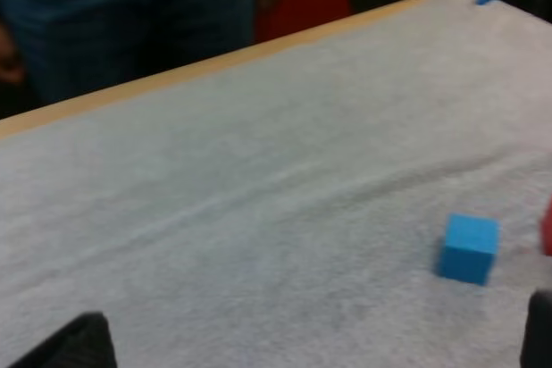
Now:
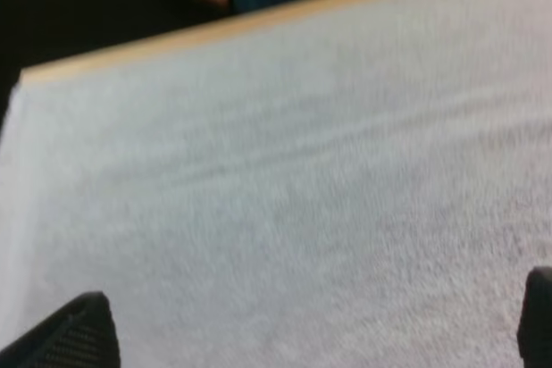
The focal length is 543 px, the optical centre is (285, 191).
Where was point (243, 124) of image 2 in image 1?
[74, 221]
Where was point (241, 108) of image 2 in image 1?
[71, 203]
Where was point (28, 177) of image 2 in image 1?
out of view
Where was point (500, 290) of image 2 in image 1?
[329, 359]
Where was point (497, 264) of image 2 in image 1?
[325, 334]
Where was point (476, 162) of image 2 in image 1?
[300, 236]
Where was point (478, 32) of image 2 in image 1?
[292, 111]
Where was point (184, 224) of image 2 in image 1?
[15, 341]
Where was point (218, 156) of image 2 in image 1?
[49, 259]
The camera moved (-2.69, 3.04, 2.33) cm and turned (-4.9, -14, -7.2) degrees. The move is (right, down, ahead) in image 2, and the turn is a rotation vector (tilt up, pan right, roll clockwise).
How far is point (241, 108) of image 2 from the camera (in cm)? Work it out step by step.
Same point in image 1: (71, 203)
Lens distortion: small
Without the rotation = (71, 203) rotated by (4.9, 14, 7.2) degrees = (216, 140)
Shift in y = 140 - 108 = 32 px
Pixels from centre = 140 - 191 = -51 px
Depth = (focal length * move down - pixels from centre * move ahead) / shift = (543 * 3.04 - (-51) * 2.33) / 32 = (1650.72 - (-118.83)) / 32 = 1769.55 / 32 = 55.3 cm
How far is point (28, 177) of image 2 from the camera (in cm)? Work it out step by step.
Same point in image 1: out of view, so can't triangulate
Estimated depth ~ 55.7 cm
